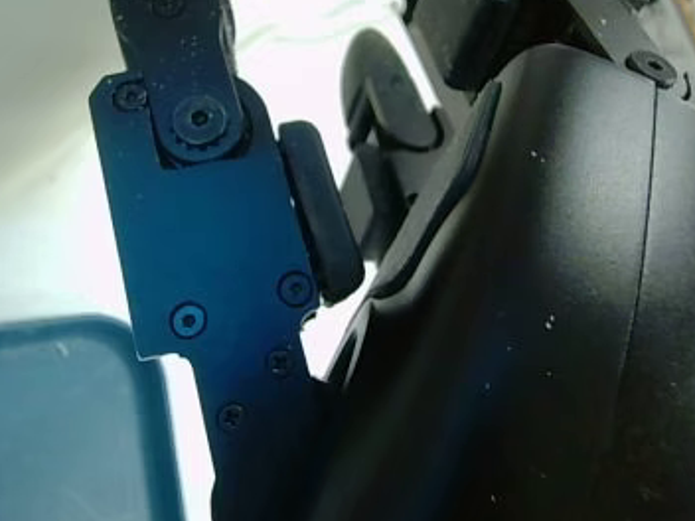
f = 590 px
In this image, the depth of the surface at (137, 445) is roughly 9.6 in.
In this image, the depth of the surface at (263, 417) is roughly 2.8 in.
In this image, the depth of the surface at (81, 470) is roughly 8.9 in.
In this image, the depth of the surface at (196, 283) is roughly 2.9 in.
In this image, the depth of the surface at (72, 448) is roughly 8.9 in.
